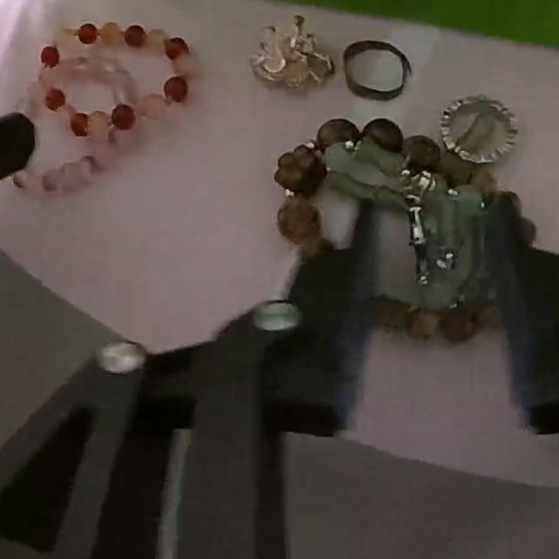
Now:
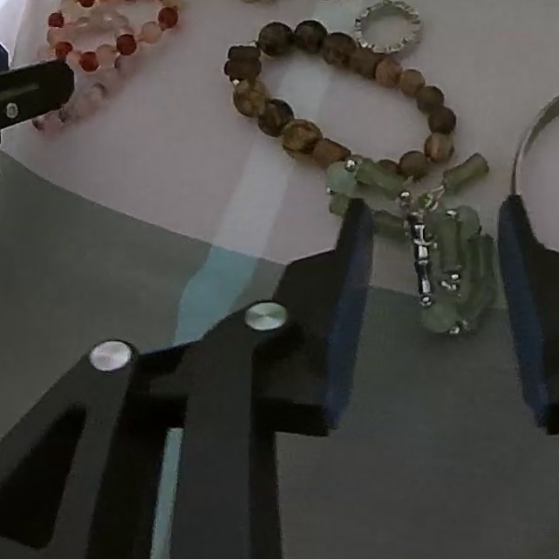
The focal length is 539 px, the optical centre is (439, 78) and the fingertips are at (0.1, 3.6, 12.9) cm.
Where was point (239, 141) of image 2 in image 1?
[268, 270]
